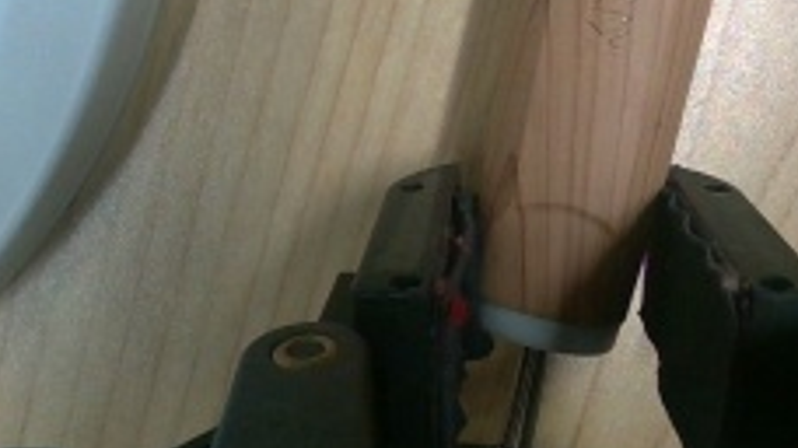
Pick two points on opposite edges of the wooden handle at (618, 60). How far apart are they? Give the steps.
Actual span ~ 2.0 cm
Endpoints: (518, 35), (691, 79)
Span in pixels = sqrt((691 - 518)**2 + (79 - 35)**2) = 179 px
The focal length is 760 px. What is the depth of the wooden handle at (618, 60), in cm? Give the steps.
Distance = focal length * actual span / span in pixels = 760 * 2.0 / 179 = 8.5 cm
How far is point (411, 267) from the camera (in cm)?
7.3
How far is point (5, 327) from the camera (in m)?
0.112
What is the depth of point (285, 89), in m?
0.107
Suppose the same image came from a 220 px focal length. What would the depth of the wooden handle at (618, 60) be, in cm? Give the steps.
Distance = focal length * actual span / span in pixels = 220 * 2.0 / 179 = 2.5 cm
